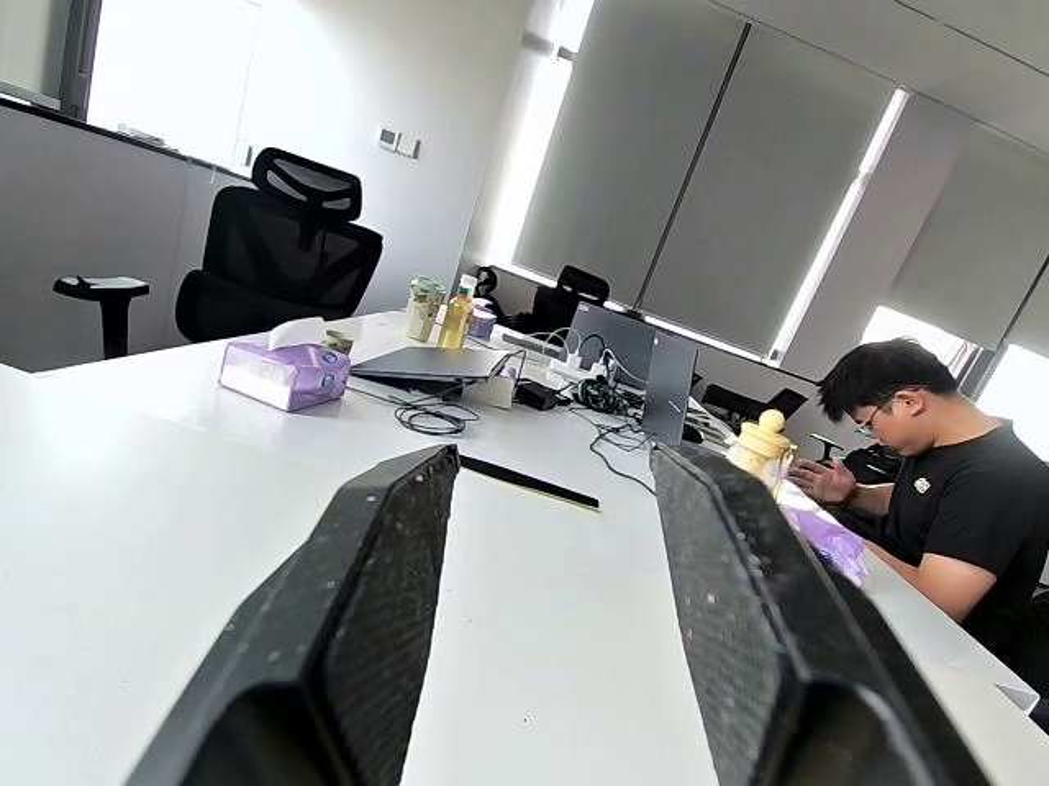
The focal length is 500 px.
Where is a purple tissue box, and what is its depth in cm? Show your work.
Position in the image: (289, 377)
Edge pixels: (283, 408), (286, 347)
Span in the image = √((286 - 283)² + (408 - 347)²) = 61 px
Physical span ≈ 7.3 cm
Depth = focal length · physical span / span in the image = 500 · 7.3 / 61 = 59.8 cm
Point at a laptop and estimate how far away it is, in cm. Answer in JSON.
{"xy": [676, 356], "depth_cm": 91.8}
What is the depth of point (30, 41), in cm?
116.9
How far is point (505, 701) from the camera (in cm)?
31.5
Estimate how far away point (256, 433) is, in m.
0.527
